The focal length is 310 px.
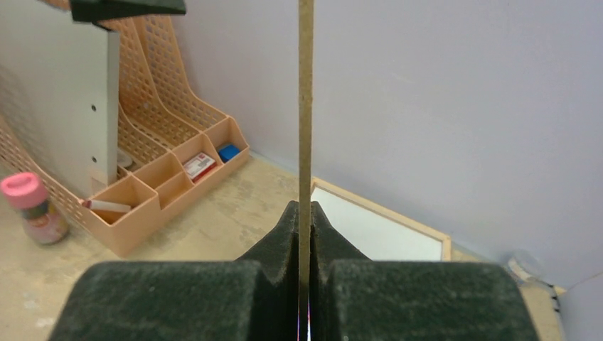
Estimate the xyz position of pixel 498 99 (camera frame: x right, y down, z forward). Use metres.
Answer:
(0.312, -0.126, 0.501)

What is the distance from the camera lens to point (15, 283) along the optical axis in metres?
0.431

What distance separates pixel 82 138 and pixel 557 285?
0.960m

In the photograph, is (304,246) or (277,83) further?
(277,83)

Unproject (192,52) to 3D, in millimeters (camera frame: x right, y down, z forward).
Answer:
(-245, -262, 654)

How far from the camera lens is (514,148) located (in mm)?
535

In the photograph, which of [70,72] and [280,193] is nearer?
[70,72]

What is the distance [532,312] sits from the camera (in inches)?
23.73

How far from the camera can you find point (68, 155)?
0.486m

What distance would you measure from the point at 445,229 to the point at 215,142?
54.2 cm

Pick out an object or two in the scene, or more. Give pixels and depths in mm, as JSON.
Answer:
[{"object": "pale stick", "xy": [107, 206], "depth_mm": 471}]

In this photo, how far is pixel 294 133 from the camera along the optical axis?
68.2 cm

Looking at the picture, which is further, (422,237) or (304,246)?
(422,237)

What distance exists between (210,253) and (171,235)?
7.7cm

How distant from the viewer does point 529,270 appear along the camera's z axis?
63.4 cm

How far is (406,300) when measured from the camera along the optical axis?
1.24 inches

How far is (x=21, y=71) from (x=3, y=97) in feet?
0.248

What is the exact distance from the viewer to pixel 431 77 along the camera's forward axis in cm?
51.9
